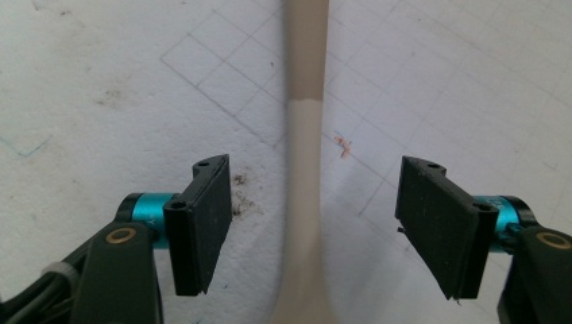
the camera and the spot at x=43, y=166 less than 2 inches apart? Nope.
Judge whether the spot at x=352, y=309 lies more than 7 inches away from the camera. Nope.
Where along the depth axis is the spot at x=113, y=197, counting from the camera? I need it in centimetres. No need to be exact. 12 centimetres.
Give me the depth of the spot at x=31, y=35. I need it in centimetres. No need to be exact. 14 centimetres.
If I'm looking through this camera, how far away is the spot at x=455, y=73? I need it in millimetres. 154 millimetres.
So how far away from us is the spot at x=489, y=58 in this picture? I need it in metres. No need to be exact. 0.16 metres.
